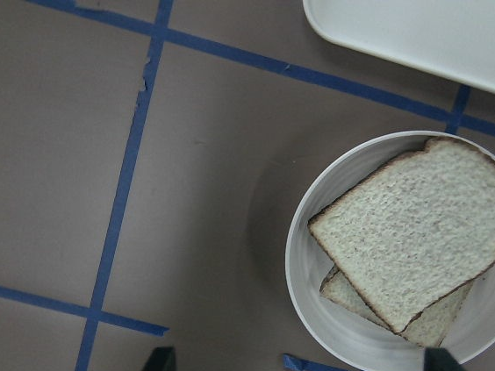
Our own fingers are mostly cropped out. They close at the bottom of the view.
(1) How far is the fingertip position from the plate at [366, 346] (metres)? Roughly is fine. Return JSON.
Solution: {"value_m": 0.19}
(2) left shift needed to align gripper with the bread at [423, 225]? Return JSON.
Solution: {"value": false}
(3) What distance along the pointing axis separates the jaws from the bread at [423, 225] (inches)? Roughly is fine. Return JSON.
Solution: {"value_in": 6}
